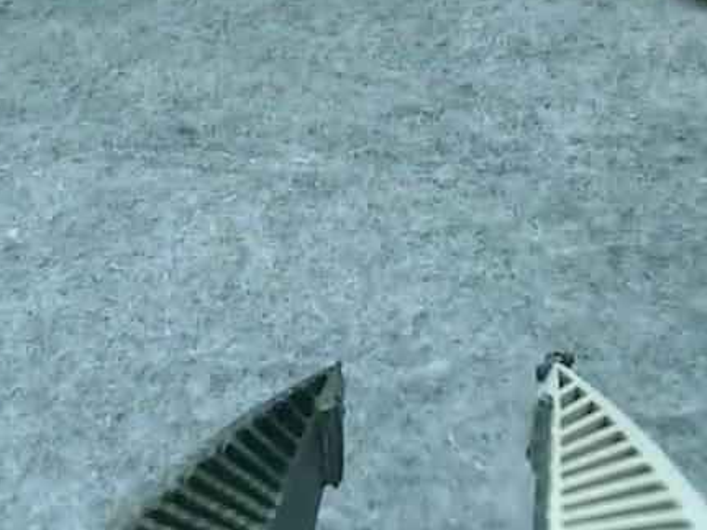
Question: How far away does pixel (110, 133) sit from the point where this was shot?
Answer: About 0.230 m.

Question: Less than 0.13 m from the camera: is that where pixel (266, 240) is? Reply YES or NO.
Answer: NO.

